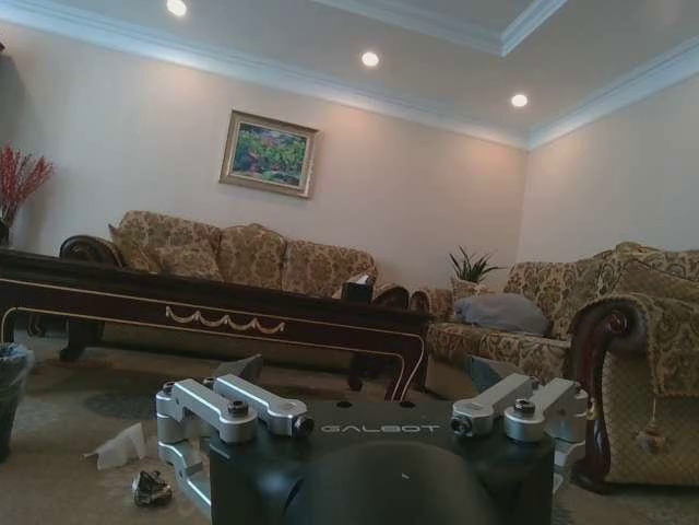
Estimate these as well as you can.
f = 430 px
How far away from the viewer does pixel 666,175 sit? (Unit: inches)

116.3

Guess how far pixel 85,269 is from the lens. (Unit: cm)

156.0

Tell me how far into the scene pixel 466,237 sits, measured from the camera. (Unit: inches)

171.0

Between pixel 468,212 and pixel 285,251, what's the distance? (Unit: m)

1.935

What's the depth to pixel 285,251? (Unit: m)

3.662

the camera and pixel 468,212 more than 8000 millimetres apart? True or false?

False.

